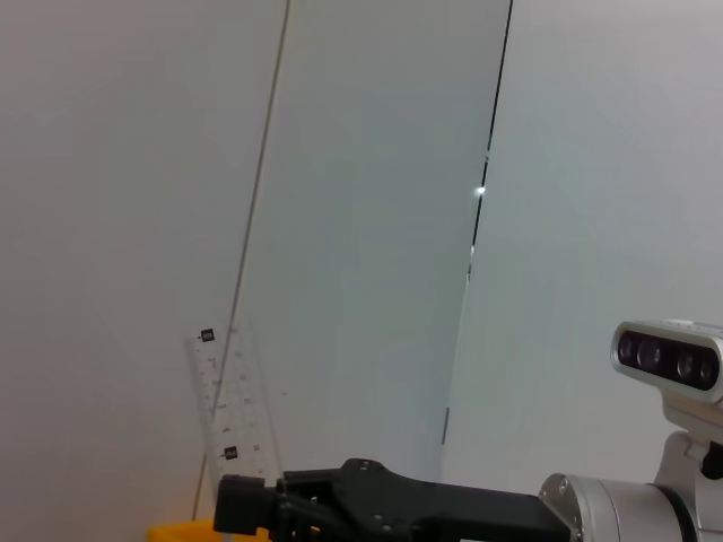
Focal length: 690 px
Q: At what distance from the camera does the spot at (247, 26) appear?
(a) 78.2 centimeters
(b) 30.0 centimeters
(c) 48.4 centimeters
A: c
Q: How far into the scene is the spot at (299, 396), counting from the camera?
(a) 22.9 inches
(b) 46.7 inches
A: a
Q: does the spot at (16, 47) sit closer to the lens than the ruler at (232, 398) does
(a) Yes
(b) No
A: a
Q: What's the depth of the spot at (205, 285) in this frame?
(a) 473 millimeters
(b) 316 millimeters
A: a
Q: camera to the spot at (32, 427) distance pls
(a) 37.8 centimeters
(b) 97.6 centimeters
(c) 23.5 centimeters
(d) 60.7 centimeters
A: a
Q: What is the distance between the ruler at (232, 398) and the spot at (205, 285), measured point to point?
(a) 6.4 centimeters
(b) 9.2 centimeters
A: b
